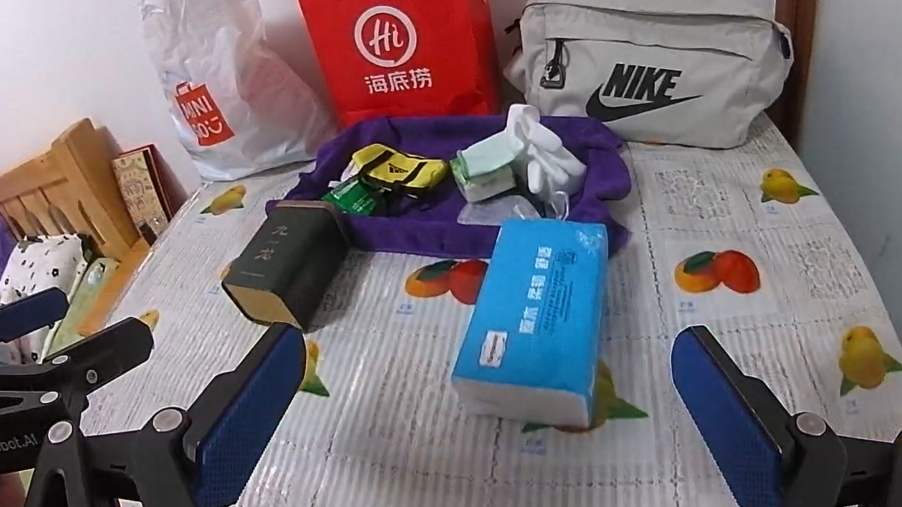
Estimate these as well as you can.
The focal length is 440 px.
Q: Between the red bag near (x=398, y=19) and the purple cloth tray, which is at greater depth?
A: The red bag
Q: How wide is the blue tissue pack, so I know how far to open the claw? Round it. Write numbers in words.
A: Nine centimetres
